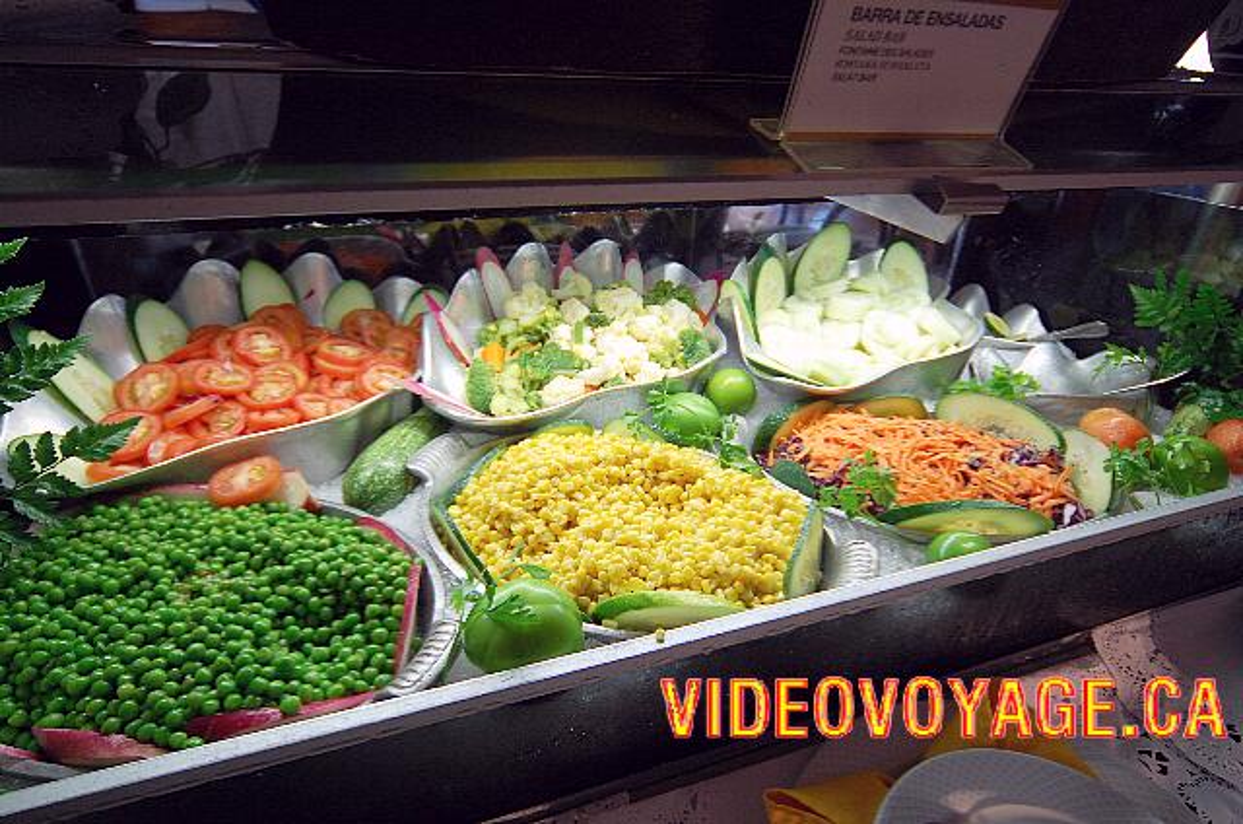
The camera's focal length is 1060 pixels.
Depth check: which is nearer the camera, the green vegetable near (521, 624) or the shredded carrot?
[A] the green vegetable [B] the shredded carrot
[A] the green vegetable
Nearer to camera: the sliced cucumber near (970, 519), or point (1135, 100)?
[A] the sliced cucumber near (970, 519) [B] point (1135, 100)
[B] point (1135, 100)
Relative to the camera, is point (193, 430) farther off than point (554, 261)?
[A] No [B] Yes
[A] No
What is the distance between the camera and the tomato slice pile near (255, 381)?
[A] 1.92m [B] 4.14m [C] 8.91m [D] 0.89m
[D] 0.89m
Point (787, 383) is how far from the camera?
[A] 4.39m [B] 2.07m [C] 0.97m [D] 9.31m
[C] 0.97m
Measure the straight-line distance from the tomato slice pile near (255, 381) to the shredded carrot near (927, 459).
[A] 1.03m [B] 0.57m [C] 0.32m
[B] 0.57m
